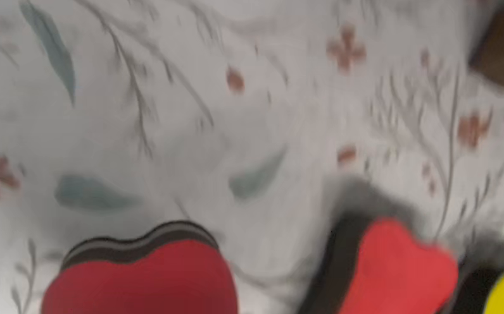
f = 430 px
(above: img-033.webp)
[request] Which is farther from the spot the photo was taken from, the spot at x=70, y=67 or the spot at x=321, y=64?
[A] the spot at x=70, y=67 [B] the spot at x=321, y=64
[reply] B
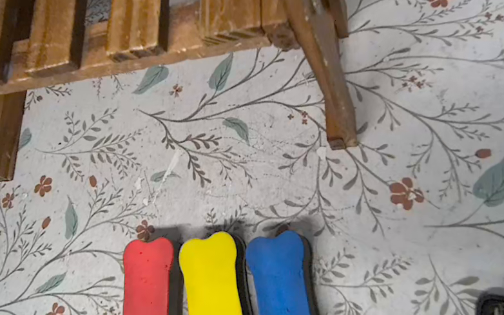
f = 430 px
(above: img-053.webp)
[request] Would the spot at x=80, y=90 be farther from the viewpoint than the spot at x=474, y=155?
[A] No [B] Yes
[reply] B
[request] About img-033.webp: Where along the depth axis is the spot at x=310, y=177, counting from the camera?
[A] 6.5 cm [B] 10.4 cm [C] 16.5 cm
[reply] C
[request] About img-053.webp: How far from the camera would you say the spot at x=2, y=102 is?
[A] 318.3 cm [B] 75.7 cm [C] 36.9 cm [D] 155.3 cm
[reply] C
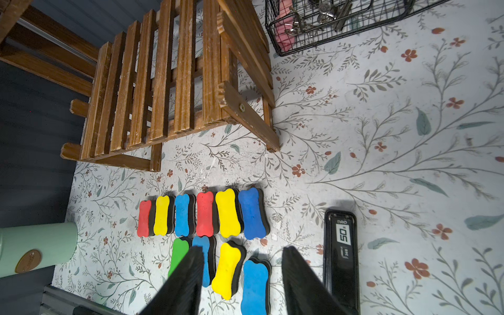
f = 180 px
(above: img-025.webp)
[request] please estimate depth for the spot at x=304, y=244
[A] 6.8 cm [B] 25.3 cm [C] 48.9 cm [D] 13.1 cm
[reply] B
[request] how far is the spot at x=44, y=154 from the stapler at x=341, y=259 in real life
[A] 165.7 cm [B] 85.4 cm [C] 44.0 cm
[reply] B
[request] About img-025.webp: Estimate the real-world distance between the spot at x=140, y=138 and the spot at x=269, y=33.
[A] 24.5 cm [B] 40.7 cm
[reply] A
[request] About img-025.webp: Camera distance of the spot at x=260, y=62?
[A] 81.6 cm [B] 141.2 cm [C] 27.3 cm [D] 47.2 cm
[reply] C
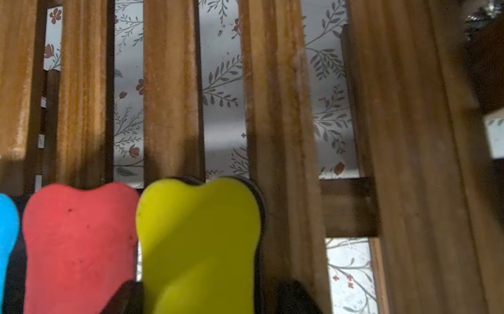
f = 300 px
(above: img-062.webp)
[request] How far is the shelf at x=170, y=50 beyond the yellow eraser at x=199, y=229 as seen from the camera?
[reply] 2.5 cm
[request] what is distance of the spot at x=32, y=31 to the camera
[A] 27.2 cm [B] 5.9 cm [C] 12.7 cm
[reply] C
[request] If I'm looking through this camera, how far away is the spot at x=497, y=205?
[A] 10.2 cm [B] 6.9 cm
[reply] A
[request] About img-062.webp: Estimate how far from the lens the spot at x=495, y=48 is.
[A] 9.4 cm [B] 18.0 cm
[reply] A
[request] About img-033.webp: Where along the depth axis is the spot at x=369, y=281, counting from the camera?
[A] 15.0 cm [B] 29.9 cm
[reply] A
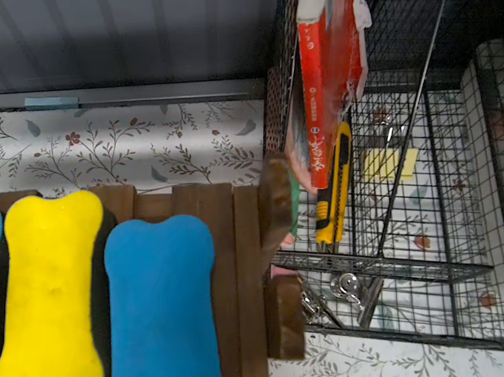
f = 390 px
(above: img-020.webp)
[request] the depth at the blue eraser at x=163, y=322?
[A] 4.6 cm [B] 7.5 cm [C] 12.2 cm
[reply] C
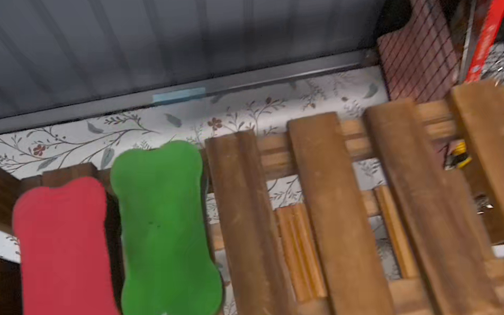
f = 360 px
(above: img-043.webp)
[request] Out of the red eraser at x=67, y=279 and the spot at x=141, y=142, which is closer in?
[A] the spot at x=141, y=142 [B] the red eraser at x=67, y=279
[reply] B
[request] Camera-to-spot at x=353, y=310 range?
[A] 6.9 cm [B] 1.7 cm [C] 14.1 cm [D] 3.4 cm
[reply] C
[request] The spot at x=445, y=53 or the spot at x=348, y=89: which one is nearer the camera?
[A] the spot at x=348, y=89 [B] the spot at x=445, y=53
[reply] B
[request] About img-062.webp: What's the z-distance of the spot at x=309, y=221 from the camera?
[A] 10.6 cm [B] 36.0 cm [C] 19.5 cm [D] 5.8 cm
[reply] A
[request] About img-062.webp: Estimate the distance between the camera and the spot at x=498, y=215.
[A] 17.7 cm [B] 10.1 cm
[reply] B
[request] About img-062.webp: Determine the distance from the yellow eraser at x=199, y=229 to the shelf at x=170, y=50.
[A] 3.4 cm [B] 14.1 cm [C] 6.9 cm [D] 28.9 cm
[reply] C
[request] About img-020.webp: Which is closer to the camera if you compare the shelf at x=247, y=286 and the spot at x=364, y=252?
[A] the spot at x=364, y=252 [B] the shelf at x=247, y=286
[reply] B
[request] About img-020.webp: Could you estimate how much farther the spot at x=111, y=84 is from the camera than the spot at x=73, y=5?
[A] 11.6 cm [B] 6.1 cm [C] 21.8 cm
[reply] A
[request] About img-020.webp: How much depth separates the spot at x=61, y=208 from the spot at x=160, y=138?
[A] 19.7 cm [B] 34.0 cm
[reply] B
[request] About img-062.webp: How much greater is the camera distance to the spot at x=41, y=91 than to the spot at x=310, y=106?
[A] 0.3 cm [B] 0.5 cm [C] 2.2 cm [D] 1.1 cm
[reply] C
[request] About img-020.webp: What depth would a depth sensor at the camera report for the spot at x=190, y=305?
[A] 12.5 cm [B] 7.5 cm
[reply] A
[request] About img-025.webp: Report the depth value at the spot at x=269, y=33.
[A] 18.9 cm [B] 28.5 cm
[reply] B
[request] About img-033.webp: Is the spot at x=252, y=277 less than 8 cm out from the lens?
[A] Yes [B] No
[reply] B
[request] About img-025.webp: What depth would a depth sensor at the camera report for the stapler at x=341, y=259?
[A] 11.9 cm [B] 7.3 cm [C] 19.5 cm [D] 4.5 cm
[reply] C
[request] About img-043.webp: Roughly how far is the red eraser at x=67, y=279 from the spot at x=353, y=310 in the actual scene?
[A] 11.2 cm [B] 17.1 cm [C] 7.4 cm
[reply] A
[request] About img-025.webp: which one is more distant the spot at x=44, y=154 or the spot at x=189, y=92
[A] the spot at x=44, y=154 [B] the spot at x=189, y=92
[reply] A
